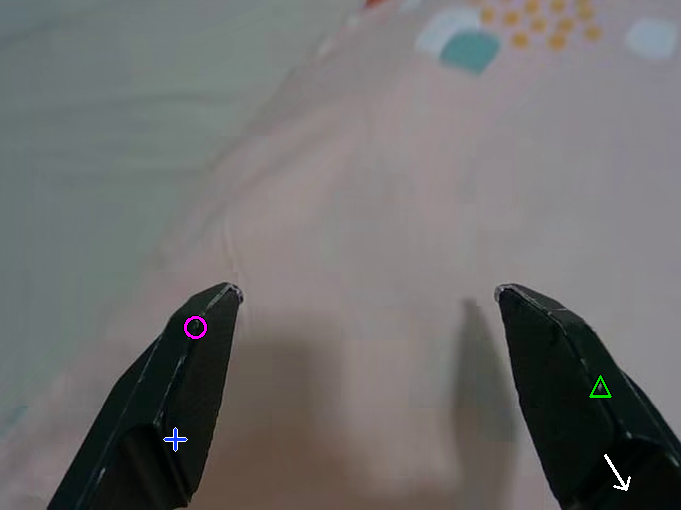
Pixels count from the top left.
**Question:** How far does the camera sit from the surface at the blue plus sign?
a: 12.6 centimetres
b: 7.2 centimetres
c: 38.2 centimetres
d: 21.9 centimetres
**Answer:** b

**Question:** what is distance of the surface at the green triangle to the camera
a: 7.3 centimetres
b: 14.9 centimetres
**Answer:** a

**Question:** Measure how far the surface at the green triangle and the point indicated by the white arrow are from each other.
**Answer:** 1.6 centimetres.

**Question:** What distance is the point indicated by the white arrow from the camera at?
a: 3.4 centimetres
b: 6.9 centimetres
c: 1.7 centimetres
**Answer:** b

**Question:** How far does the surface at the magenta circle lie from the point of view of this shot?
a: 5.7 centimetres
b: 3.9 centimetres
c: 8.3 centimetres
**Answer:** c

